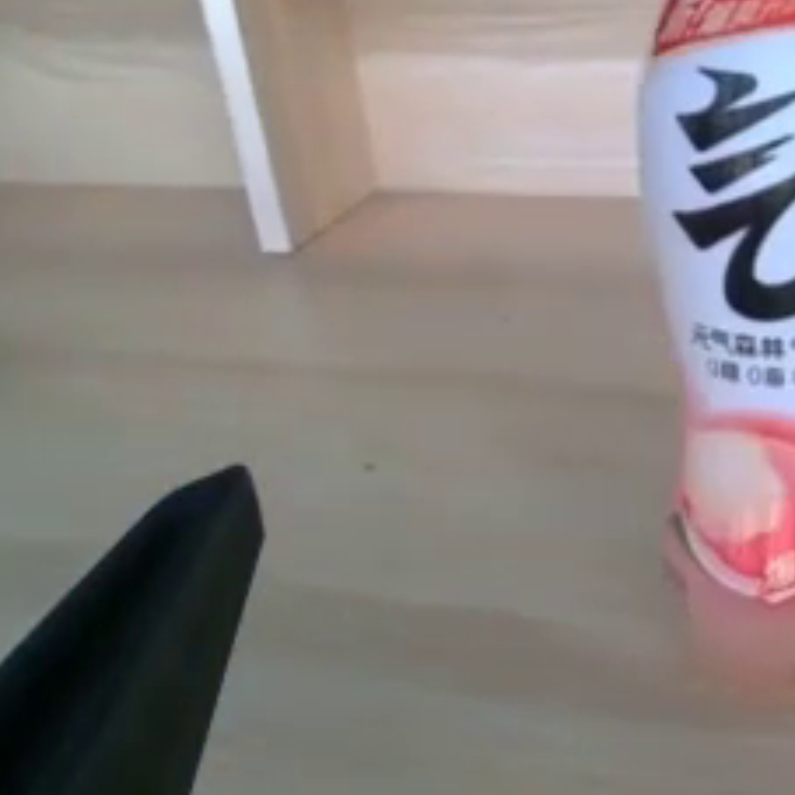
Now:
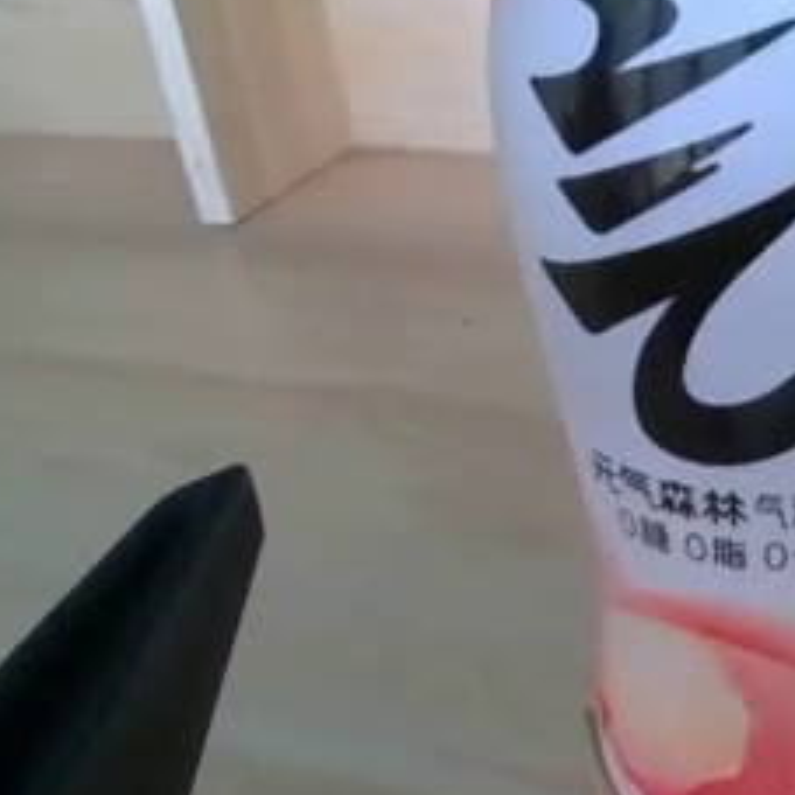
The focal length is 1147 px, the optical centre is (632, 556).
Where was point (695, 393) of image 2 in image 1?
[758, 278]
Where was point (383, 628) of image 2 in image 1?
[481, 523]
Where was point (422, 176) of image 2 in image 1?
[443, 212]
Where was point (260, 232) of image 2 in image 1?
[313, 258]
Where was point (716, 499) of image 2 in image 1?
[768, 342]
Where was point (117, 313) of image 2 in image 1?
[210, 321]
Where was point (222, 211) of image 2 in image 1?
[282, 242]
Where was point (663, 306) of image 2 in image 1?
[743, 231]
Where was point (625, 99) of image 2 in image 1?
[725, 125]
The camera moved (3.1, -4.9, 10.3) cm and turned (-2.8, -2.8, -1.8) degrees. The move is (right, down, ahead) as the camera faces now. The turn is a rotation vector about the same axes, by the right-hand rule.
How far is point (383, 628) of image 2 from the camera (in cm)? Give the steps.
Same point in image 1: (481, 523)
Lens distortion: small
Corrected for the turn = (481, 523) rotated by (2.8, 2.8, 1.8) degrees = (539, 463)
Disparity in y = 463 − 628 = -165 px
Pixels from centre = 463 − 556 = -93 px
Depth = (focal length × move down − pixels from centre × move ahead) / disparity = (1147 × (-4.9) − (-93) × 10.3) / (-165) = (-5620.3 − (-957.9)) / (-165) = -4662.4 / (-165) = 28.3 cm
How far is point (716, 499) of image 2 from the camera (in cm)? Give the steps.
Same point in image 1: (768, 342)
Lens distortion: small
Corrected for the turn = (768, 342) rotated by (2.8, 2.8, 1.8) degrees = (835, 287)
Disparity in y = 287 − 499 = -212 px
Pixels from centre = 287 − 556 = -269 px
Depth = (focal length × move down − pixels from centre × move ahead) / disparity = (1147 × (-4.9) − (-269) × 10.3) / (-212) = (-5620.3 − (-2770.7)) / (-212) = -2849.6 / (-212) = 13.4 cm
